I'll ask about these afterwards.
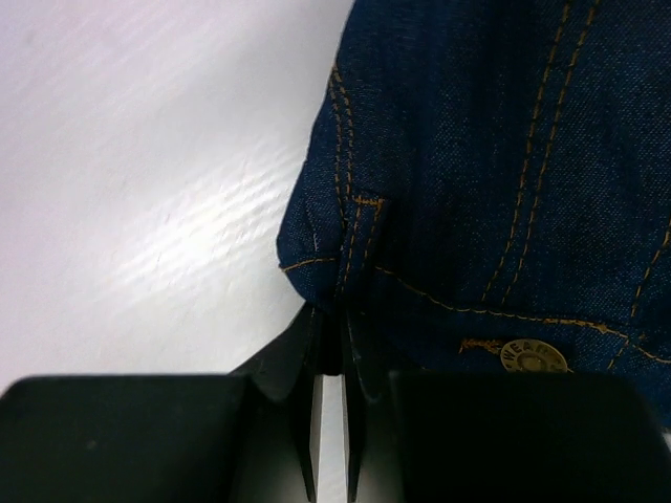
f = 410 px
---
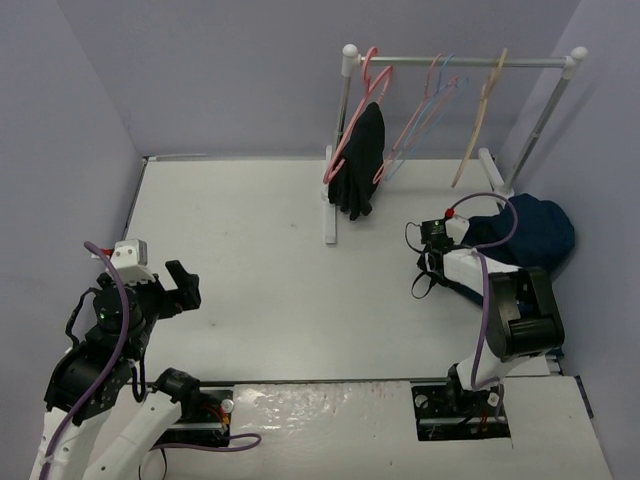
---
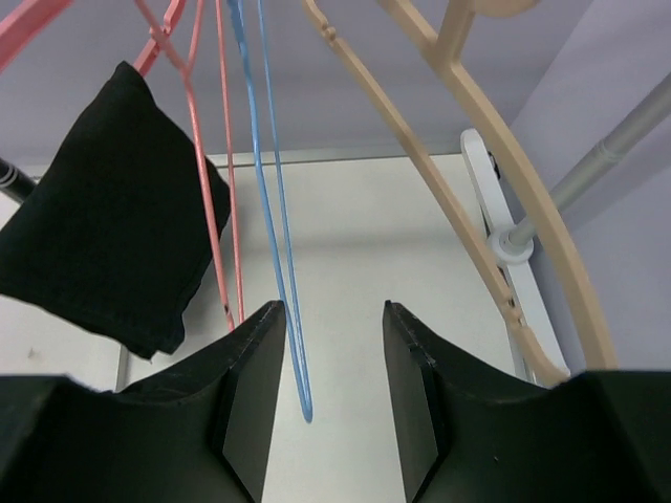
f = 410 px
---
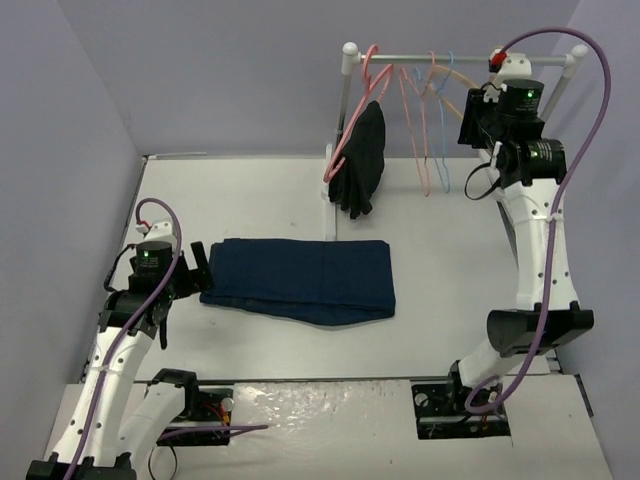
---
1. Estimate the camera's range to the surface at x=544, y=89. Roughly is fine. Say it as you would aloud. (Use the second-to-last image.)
fifty-three centimetres
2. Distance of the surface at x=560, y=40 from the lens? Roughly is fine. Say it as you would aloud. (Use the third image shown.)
forty-eight centimetres
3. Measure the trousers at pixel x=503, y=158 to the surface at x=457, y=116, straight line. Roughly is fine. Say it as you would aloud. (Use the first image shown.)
two centimetres
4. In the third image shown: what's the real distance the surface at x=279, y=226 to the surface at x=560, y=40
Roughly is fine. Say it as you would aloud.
forty-two centimetres
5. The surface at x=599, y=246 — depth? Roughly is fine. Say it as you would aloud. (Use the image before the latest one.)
forty-five centimetres
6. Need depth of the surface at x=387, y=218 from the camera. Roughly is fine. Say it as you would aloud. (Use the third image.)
sixty centimetres
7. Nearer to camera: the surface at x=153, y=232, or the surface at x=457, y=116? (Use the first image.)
the surface at x=457, y=116
